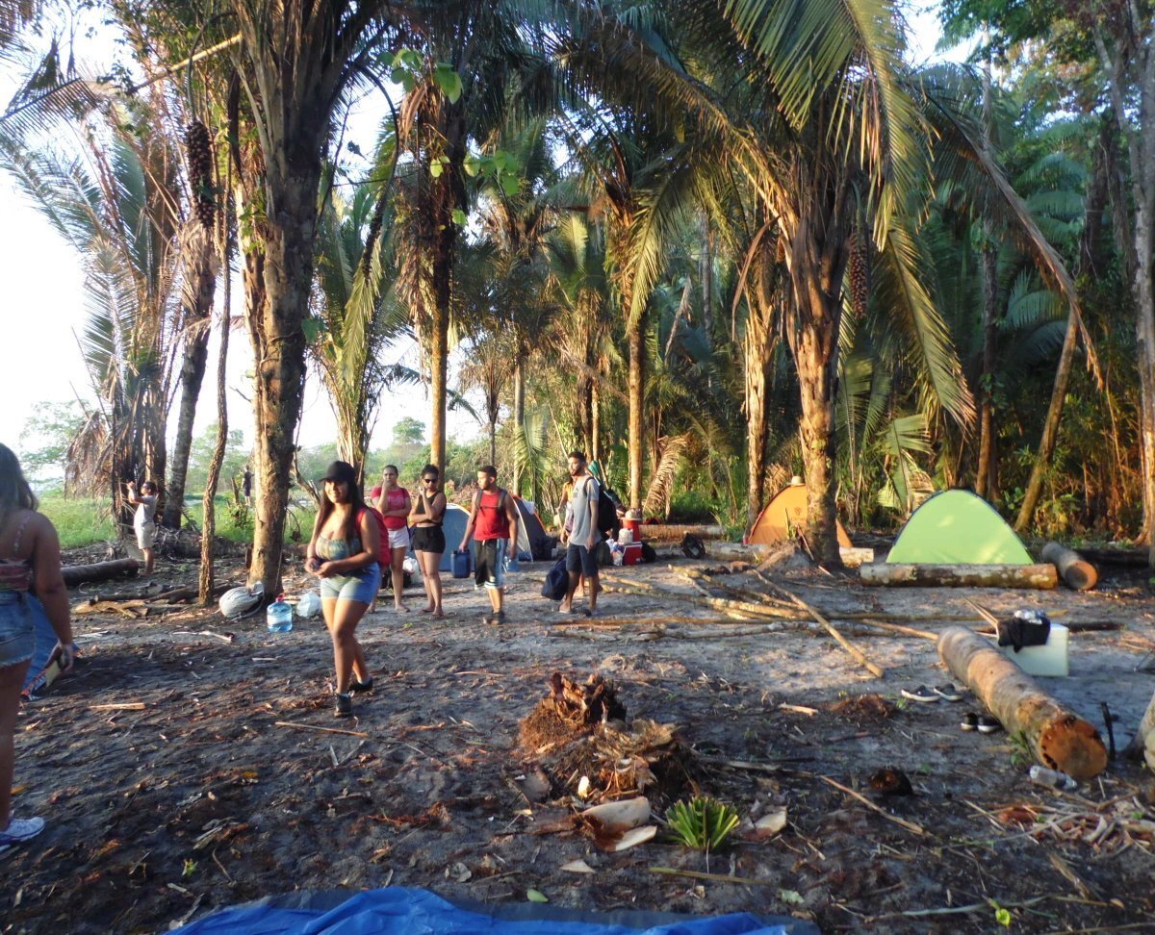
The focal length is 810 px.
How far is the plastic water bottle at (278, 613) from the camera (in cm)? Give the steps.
Opposite edges: (279, 598), (279, 632)
Physical size ≈ 34.2 cm
Apparent size = 632 - 598 = 34 px
Depth = focal length · physical size / apparent size = 810 · 34.2 / 34 = 814.8 cm
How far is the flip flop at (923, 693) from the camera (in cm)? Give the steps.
Opposite edges: (899, 693), (940, 695)
Physical size ≈ 26.8 cm
Apparent size = √((940 - 899)² + (695 - 693)²) = 41 px
Depth = focal length · physical size / apparent size = 810 · 26.8 / 41 = 529.5 cm
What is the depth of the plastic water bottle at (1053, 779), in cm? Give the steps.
Opposite edges: (1028, 772), (1077, 786)
Physical size ≈ 24.4 cm
Apparent size = √((1077 - 1028)² + (786 - 772)²) = 51 px
Depth = focal length · physical size / apparent size = 810 · 24.4 / 51 = 387.5 cm
